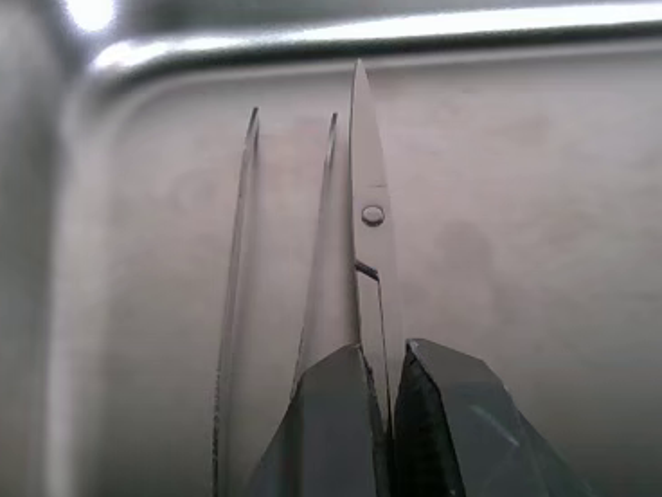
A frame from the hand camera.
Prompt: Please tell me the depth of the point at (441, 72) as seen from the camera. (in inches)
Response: 5.5

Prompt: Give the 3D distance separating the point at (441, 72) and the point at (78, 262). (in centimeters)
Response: 7.7

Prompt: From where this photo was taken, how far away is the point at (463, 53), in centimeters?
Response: 14.3

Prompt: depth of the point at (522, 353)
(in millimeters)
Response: 109

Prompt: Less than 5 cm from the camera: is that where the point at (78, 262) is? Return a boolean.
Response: false

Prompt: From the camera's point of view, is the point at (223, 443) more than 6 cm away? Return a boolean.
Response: true

